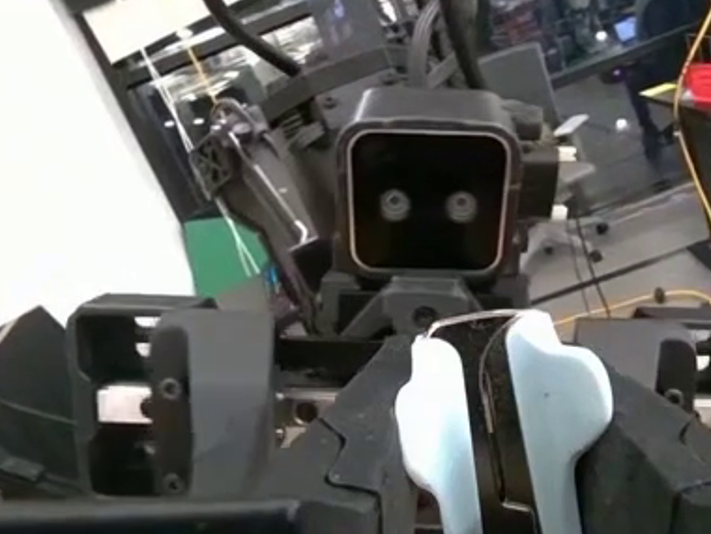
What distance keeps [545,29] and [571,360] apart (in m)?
3.79

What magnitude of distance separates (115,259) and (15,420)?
109.03 inches

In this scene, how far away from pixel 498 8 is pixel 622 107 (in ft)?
3.10

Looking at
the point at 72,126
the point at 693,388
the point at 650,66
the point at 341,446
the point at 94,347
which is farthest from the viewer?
the point at 650,66

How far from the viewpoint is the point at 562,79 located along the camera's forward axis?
11.393 ft

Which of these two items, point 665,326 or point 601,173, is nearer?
point 665,326

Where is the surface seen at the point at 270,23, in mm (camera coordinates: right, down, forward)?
(-455, -1332, 3355)

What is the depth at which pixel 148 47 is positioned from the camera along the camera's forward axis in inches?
136.27

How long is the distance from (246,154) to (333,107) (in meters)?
0.20

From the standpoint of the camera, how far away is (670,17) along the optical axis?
3.27 metres

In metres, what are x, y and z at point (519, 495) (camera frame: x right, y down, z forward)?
(0.023, 0.033, 0.084)

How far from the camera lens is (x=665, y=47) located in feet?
10.87

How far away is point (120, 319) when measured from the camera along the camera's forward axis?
17.3 centimetres

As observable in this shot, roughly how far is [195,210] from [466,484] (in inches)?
149.45

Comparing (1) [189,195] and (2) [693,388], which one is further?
(1) [189,195]

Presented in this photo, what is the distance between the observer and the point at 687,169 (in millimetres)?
3436

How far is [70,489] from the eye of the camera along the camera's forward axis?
586mm

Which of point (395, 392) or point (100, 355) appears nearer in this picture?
point (395, 392)

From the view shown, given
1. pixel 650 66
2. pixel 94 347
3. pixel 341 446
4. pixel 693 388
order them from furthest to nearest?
pixel 650 66, pixel 94 347, pixel 693 388, pixel 341 446

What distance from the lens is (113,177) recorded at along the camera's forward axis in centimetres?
332.1

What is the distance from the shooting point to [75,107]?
312.1 cm

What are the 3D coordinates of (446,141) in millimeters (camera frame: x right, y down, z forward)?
(24, -33, 157)
